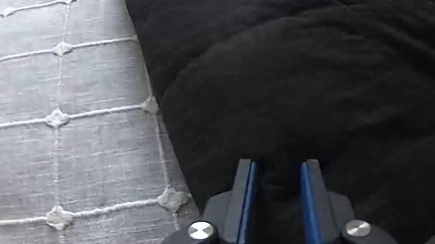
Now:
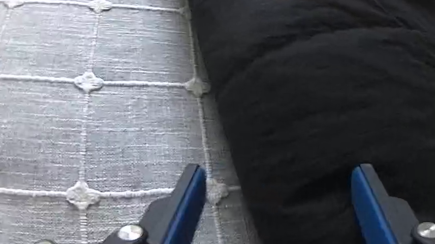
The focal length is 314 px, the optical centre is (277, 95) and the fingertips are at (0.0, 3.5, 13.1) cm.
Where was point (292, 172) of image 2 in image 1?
[216, 171]
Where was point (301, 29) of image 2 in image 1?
[221, 32]
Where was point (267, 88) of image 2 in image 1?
[191, 94]
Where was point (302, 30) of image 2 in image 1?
[222, 33]
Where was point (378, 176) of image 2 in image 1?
[321, 169]
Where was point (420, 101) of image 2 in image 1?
[352, 78]
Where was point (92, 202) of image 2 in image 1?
[67, 223]
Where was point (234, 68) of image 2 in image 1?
[166, 81]
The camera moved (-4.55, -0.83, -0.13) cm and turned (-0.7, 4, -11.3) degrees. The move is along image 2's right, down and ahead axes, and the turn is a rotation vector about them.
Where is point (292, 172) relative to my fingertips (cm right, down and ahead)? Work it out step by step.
Match in image 1: (216, 171)
Lens distortion: small
Without the rotation = (216, 171) rotated by (0.7, -4, 11.3) degrees = (180, 153)
Parallax in x = 180 - 292 = -112 px
Pixels from centre = 180 - 277 = -97 px
Depth = (focal length * move right - pixels from centre * move ahead) / parallax = (314 * (-4.55) - (-97) * (-0.13)) / (-112) = (-1428.7 - 12.61) / (-112) = -1441.31 / (-112) = 12.9 cm
Right of the camera = (x - centre x) * depth / focal length = (292 - 277) * 12.9 / 314 = 0.6 cm
Down from the camera = (y - centre y) * depth / focal length = (172 - 95) * 12.9 / 314 = 3.2 cm
From the fingertips = (right, down, depth) - fingertips = (0.6, 3.2, 12.9) - (0.0, 3.5, 13.1) = (0.6, -0.3, -0.2) cm
Between the fingers? yes
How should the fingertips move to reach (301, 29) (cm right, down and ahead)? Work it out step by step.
Match in image 1: (221, 32)
Lens distortion: small
Without the rotation = (221, 32) rotated by (0.7, -4, 11.3) degrees = (212, 15)
Parallax in x = 212 - 301 = -89 px
Pixels from centre = 212 - 277 = -65 px
Depth = (focal length * move right - pixels from centre * move ahead) / parallax = (314 * (-4.55) - (-65) * (-0.13)) / (-89) = (-1428.7 - 8.45) / (-89) = -1437.15 / (-89) = 16.1 cm
Right of the camera = (x - centre x) * depth / focal length = (301 - 277) * 16.1 / 314 = 1.2 cm
Down from the camera = (y - centre y) * depth / focal length = (29 - 95) * 16.1 / 314 = -3.4 cm
From the fingertips = (right, down, depth) - fingertips = (1.2, -3.4, 16.1) - (0.0, 3.5, 13.1) = (1.2, -6.9, 3.0) cm
Between the fingers? no
